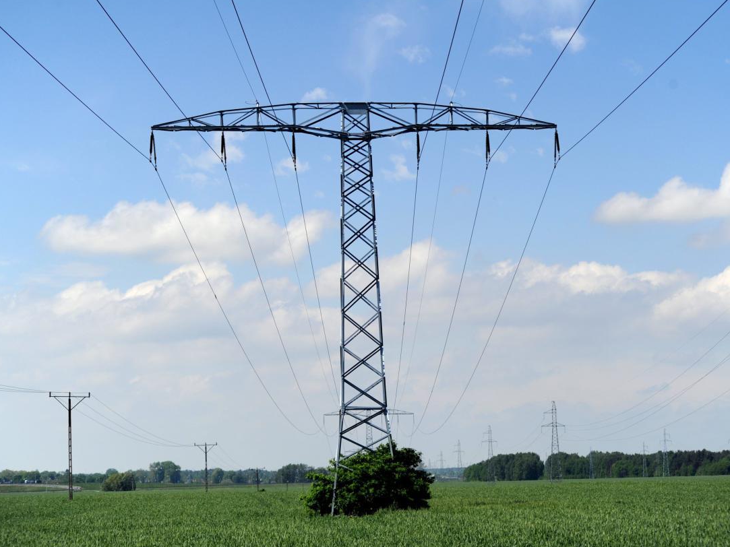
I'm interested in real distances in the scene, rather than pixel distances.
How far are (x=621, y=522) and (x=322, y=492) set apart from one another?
14857mm

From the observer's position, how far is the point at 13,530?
4872cm

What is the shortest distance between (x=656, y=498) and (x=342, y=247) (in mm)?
37097

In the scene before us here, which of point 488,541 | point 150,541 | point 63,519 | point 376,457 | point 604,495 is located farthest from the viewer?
point 604,495

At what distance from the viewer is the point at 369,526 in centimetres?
3503

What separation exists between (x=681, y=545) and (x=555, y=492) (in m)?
52.2

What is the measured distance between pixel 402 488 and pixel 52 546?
17171 mm

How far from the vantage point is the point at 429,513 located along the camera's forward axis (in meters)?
41.3

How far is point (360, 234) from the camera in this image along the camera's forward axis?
1542 inches

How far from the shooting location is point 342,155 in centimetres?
3981

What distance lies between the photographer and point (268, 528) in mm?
38003

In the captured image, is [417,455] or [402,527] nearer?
[402,527]

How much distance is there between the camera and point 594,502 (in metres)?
57.1

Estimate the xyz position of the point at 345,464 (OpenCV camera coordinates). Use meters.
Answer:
(-1.00, 9.80, 41.50)

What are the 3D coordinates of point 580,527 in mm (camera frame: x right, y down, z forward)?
(9387, 11103, 35050)

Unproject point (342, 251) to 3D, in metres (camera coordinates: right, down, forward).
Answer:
(-1.06, -1.06, 38.85)

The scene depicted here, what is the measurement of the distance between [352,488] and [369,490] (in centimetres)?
86

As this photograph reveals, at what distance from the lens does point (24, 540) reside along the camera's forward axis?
4064 centimetres

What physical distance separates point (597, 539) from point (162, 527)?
24919mm

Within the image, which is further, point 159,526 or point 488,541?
point 159,526

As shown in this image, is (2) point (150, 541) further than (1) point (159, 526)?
No

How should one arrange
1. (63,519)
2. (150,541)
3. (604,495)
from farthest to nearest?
(604,495), (63,519), (150,541)

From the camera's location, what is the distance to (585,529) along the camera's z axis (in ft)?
113
